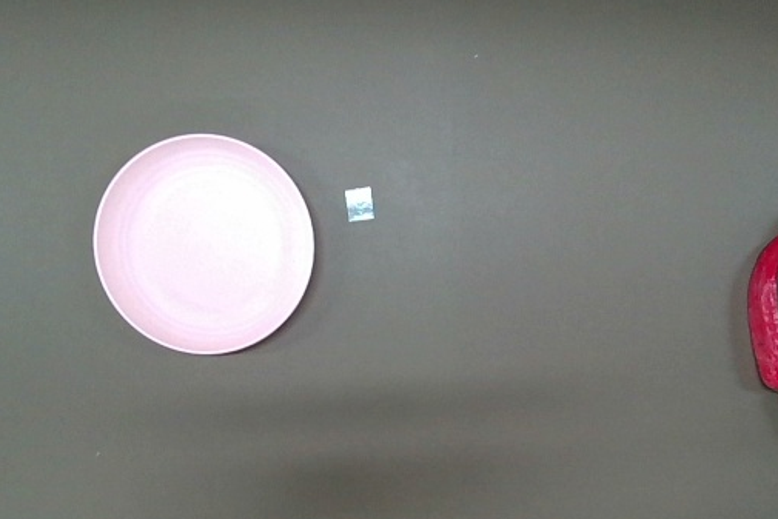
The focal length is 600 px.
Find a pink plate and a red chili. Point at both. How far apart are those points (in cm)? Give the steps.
Pink plate: pixel (204, 247), depth ≈ 55.6 cm
Red chili: pixel (777, 359), depth ≈ 56.3 cm
Gap in the image plane ≈ 55.1 cm
Depth gap = 56.3 - 55.6 = 0.7 cm
Straight-line distance = √(gap in the image plane² + depth gap²) = √(55.1² + 0.7²) = 55.1 cm
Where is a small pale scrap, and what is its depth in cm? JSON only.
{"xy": [358, 197], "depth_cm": 56.2}
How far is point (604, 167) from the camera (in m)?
0.57
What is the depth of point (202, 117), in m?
0.55
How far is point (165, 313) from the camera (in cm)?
55.6
